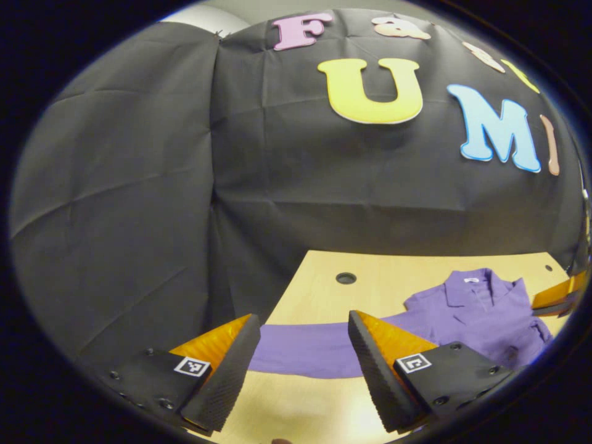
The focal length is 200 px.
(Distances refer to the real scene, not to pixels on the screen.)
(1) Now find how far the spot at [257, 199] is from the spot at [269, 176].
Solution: around 11 cm
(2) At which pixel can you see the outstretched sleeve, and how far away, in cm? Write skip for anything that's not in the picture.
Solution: [308, 351], 30 cm
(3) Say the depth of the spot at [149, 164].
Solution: around 54 cm
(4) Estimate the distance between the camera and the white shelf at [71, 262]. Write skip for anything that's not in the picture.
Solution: skip
